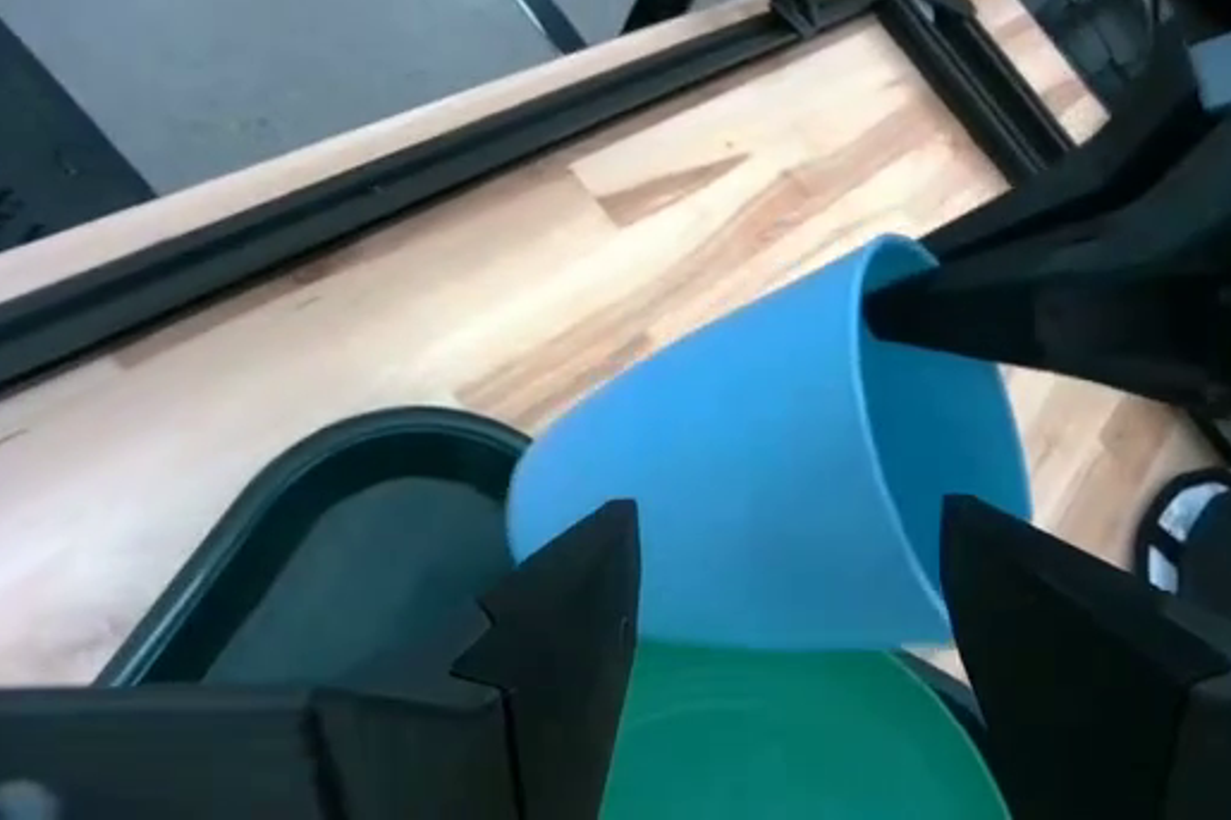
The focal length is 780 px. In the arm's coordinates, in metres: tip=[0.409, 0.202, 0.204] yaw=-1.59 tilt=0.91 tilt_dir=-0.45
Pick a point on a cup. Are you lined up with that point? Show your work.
Cup: at (787, 438)
Where the gripper would land if lowered vertically: (687, 579)
Error right in the image ≈ 0.004 m
Error up in the image ≈ 0.017 m
Image right, in the arm's axes = (cos(yaw), sin(yaw)) = (cos(-1.59), sin(-1.59)) = (-0.019, -1.000)
Image up, in the arm's axes = (-sin(yaw), cos(yaw)) = (1.000, -0.019)
Move = error right · image right + error up · image up = 0.004 · (-0.019, -1.000) + 0.017 · (1.000, -0.019) = (0.017, -0.004) m
Target = tip + move = (0.409, 0.202) + (0.017, -0.004) = (0.426, 0.198) m
Length of the move = √(0.017² + (-0.004)²) = 0.017 m
Lined up (within 0.02 m)? 0.017 < 0.02, so yes
